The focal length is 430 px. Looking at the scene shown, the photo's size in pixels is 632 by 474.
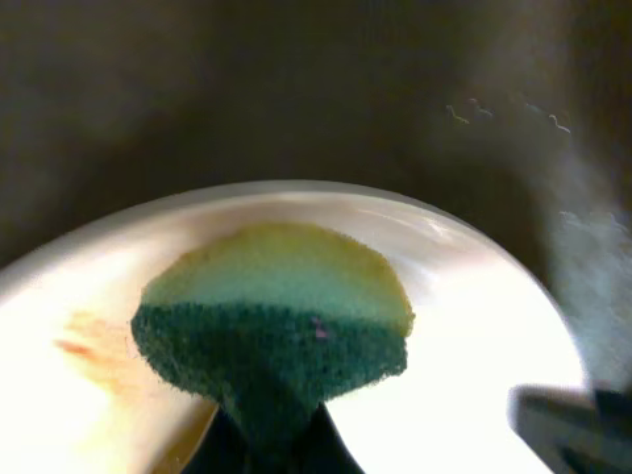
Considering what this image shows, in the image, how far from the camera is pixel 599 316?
6.19 inches

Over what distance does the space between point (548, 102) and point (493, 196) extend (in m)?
0.03

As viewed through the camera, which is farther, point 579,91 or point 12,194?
point 579,91

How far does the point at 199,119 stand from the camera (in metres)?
0.10

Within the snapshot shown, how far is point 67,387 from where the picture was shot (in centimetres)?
9.4

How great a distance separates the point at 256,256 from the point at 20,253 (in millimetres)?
55

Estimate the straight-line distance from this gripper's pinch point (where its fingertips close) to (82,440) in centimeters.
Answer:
5.0

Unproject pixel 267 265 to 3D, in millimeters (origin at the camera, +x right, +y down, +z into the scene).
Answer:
(-9, 5, 79)

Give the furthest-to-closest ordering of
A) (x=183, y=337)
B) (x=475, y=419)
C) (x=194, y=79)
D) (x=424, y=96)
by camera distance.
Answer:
(x=475, y=419)
(x=424, y=96)
(x=194, y=79)
(x=183, y=337)

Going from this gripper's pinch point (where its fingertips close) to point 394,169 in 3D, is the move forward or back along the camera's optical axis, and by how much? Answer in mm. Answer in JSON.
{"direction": "forward", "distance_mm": 23}

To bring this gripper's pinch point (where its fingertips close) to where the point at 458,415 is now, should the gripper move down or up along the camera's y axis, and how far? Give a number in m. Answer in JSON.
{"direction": "down", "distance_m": 0.021}

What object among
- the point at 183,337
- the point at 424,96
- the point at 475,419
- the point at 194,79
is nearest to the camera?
the point at 183,337

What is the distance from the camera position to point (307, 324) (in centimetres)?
7.5

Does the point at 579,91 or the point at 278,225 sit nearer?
the point at 278,225

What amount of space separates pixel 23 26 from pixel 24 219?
0.130 feet

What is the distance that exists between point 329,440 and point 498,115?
103 millimetres

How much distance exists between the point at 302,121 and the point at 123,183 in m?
0.04

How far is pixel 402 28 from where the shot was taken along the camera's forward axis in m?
0.11

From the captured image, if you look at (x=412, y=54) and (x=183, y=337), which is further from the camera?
(x=412, y=54)

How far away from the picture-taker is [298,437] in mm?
63

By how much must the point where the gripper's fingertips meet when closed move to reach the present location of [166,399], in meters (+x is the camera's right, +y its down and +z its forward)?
(-0.026, 0.006, 0.007)

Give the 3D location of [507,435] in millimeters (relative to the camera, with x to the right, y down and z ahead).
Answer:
(61, 64, 143)

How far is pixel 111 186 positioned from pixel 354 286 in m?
0.06

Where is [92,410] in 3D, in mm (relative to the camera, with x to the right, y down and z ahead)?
(-54, 42, 98)

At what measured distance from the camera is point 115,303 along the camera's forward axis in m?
0.09

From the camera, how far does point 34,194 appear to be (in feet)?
0.29

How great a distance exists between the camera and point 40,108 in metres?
0.09
